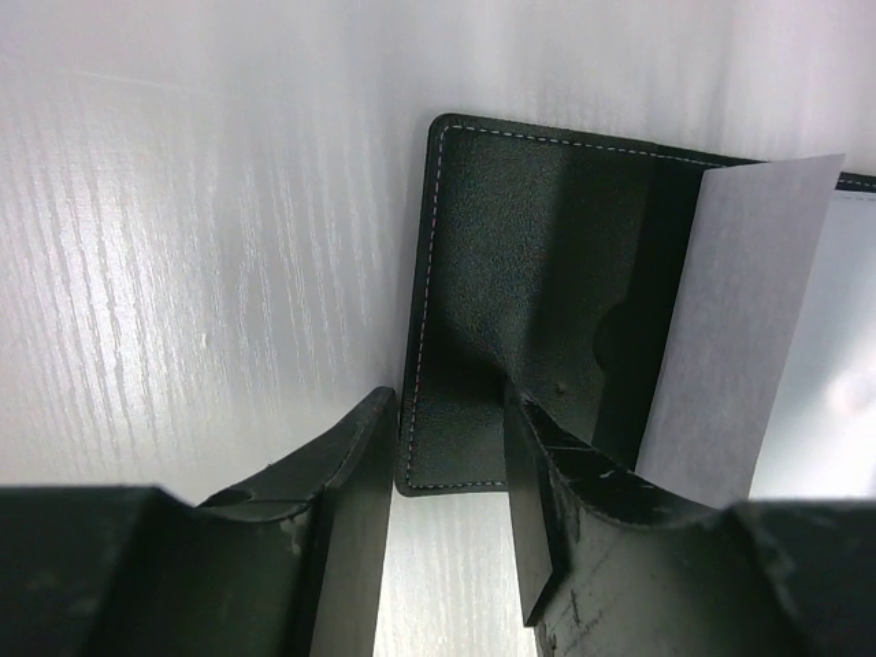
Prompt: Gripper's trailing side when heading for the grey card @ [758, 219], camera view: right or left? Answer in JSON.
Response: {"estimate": "left"}

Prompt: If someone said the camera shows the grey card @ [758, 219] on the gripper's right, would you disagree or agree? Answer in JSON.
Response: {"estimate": "agree"}

